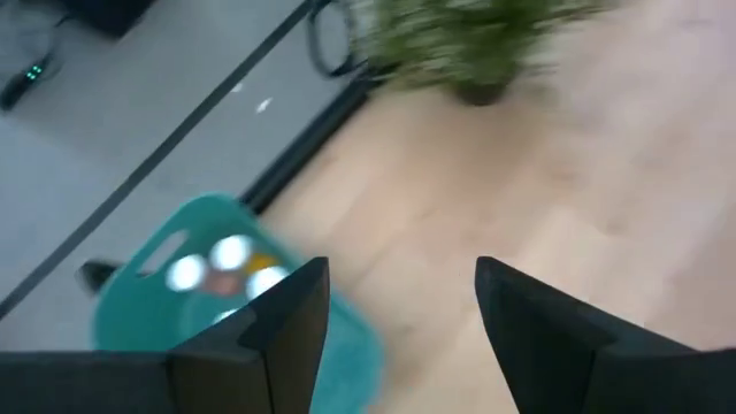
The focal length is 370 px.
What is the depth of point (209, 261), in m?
0.33
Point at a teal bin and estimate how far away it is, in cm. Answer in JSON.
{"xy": [150, 316], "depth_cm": 30.8}
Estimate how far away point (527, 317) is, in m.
0.08
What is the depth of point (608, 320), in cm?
6.7
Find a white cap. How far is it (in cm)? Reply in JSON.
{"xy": [188, 270], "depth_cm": 28.3}
